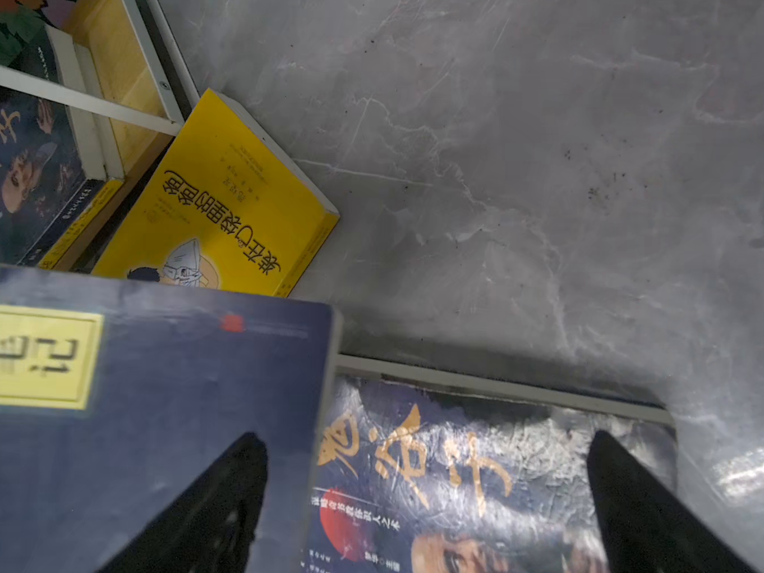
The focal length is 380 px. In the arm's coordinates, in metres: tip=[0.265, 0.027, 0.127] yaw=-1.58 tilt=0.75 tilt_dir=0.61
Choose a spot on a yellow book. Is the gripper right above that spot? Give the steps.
Yellow book: at (230, 221)
Spot straight below the gripper: (524, 362)
Gap right in the image ~ -0.205 m
Gap up in the image ~ 0.081 m
Image right, in the arm's axes = (cos(yaw), sin(yaw)) = (cos(-1.58), sin(-1.58)) = (-0.009, -1.000)
Image up, in the arm's axes = (-sin(yaw), cos(yaw)) = (1.000, -0.009)
Move = gap right * image right + gap up * image up = -0.205 * (-0.009, -1.000) + 0.081 * (1.000, -0.009) = (0.083, 0.204) m
Target = tip + move = (0.265, 0.027) + (0.083, 0.204) = (0.348, 0.231) m
Distance to move = sqrt(0.083**2 + 0.204**2) = 0.220 m
Lined up (within 0.02 m)? 0.220 >= 0.02, so no
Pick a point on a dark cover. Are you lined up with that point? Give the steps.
Dark cover: at (451, 495)
Spot straight below the gripper: (524, 362)
Gap right in the image ~ -0.034 m
Gap up in the image ~ -0.060 m
Image right, in the arm's axes = (cos(yaw), sin(yaw)) = (cos(-1.58), sin(-1.58)) = (-0.009, -1.000)
Image up, in the arm's axes = (-sin(yaw), cos(yaw)) = (1.000, -0.009)
Move = gap right * image right + gap up * image up = -0.034 * (-0.009, -1.000) + (-0.060) * (1.000, -0.009) = (-0.060, 0.035) m
Target = tip + move = (0.265, 0.027) + (-0.060, 0.035) = (0.205, 0.062) m
Distance to move = sqrt((-0.060)**2 + 0.035**2) = 0.069 m
Lined up (within 0.02 m)? 0.069 >= 0.02, so no
